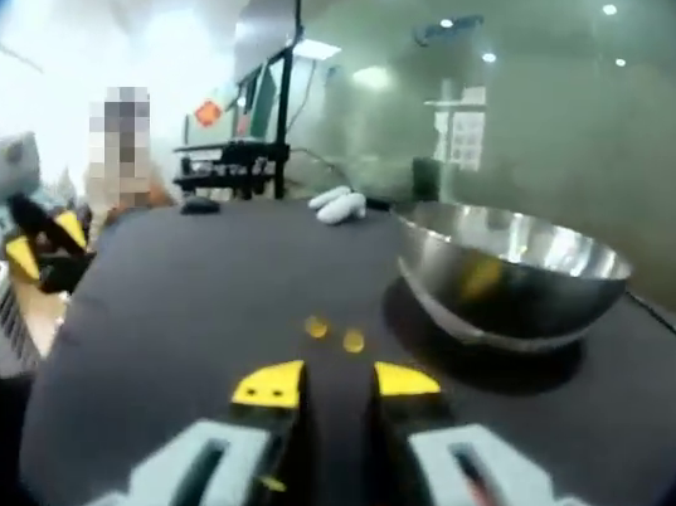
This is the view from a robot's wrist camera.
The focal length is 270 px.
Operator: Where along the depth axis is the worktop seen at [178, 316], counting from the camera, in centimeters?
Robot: About 18.8 cm from the camera.
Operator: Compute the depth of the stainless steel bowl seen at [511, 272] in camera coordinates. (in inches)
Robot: Roughly 3.9 in.
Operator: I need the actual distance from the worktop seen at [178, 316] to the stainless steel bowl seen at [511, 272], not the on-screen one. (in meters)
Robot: 0.233 m
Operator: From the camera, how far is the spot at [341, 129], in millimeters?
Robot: Roughly 1006 mm.
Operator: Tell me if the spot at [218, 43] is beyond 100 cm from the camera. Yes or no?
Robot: Yes
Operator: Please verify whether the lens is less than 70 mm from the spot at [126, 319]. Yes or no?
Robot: No
